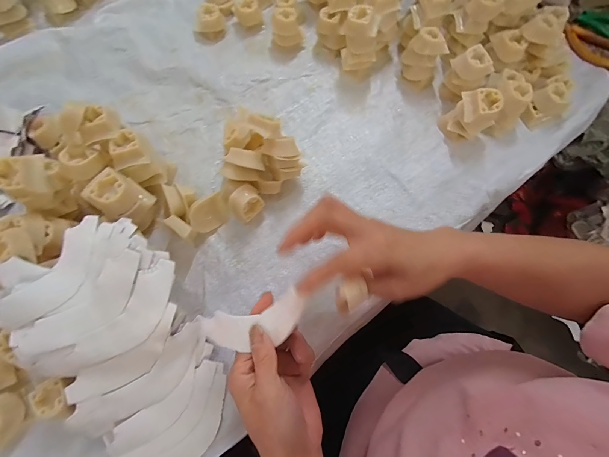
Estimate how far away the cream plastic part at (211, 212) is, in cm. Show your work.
Edges: (189, 222), (227, 206)
Actual span: about 4.9 cm
Span in pixels = sqrt((227 - 189)^2 + (222 - 206)^2) = 41 px
Focal length: about 290 px
Depth = focal length * actual span / span in pixels = 290 * 4.9 / 41 = 34.7 cm
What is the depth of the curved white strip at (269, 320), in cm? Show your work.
Edges: (205, 337), (306, 303)
Actual span: about 9.2 cm
Span in pixels = sqrt((306 - 205)^2 + (337 - 303)^2) = 107 px
Depth = focal length * actual span / span in pixels = 290 * 9.2 / 107 = 24.9 cm
